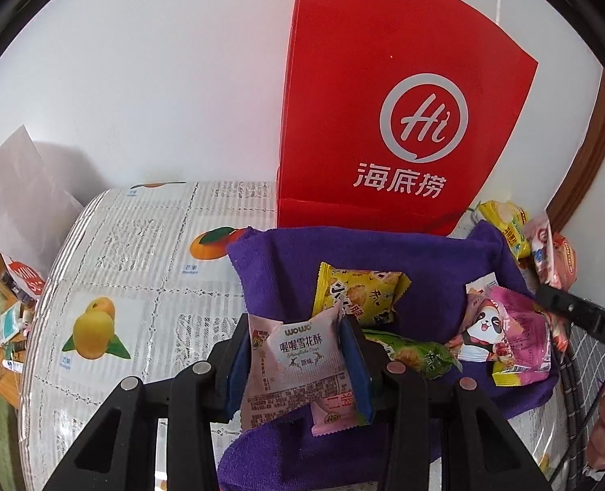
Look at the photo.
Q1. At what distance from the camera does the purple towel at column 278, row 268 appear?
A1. 20.7 centimeters

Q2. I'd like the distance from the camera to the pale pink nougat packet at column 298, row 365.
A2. 10.2 centimeters

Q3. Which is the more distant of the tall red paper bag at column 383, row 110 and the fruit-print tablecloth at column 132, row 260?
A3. the fruit-print tablecloth

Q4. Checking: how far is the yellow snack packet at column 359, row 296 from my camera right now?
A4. 18.1 centimeters

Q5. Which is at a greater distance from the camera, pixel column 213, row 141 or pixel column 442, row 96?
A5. pixel column 213, row 141

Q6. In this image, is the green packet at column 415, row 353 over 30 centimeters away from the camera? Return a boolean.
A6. false

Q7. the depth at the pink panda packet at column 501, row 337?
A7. 14.9 centimeters

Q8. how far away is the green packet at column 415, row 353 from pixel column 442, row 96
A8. 19.1 centimeters

